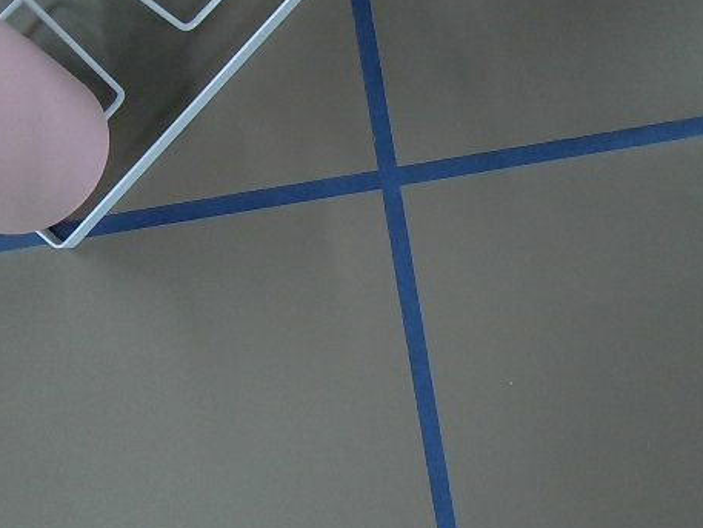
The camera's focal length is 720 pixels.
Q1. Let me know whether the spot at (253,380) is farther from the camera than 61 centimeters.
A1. no

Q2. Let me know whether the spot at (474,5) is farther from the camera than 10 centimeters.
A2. yes

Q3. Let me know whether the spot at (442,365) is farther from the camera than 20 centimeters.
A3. yes

